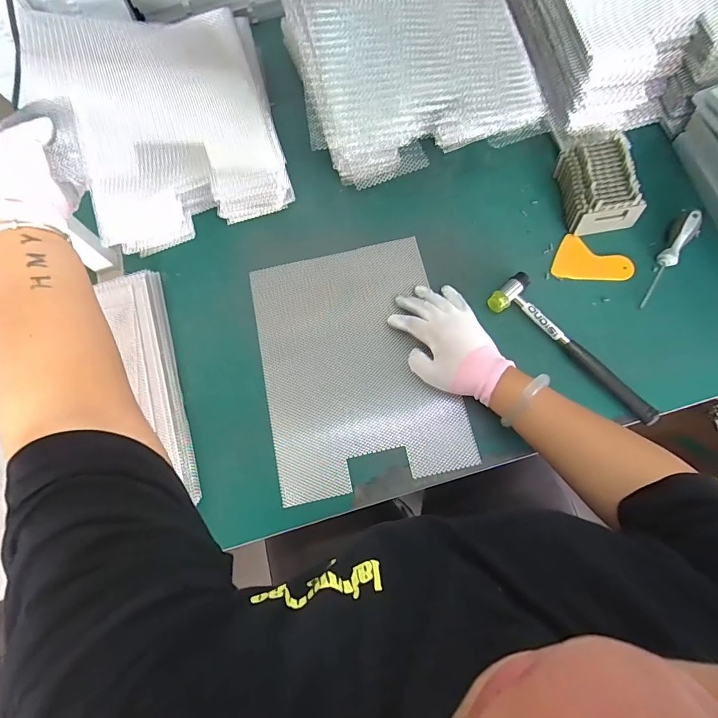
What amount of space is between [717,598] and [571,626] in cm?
8.9

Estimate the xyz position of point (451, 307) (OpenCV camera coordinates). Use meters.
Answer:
(0.120, -0.067, 0.522)

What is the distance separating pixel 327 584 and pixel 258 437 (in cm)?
27.8

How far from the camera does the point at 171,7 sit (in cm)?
66.9

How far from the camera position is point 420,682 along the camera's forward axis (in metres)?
0.206

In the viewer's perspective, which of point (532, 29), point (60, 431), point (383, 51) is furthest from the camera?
point (532, 29)

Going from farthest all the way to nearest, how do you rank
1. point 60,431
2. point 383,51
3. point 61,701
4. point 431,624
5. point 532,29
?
point 532,29 → point 383,51 → point 60,431 → point 431,624 → point 61,701

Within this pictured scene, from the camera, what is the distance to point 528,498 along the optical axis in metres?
0.626

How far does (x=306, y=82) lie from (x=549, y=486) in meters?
0.633

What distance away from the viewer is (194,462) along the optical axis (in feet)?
1.674

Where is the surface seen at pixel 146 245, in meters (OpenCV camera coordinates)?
(-0.321, -0.172, 0.605)

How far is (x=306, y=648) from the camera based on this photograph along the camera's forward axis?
22.0 cm

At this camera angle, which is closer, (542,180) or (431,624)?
(431,624)

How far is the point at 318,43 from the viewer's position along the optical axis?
46.8 cm

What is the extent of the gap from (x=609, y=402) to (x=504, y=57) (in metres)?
0.444

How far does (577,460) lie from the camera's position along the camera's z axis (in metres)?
0.404

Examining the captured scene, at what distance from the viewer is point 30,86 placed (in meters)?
0.569

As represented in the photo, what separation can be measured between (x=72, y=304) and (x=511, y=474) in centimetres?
62.2

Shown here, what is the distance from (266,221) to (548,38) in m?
0.477

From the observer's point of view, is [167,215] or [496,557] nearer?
[496,557]

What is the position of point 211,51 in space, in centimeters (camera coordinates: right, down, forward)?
(-21.7, -45.3, 59.0)

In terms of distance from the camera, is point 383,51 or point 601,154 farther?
point 601,154

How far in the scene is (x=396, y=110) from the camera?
1.548 ft
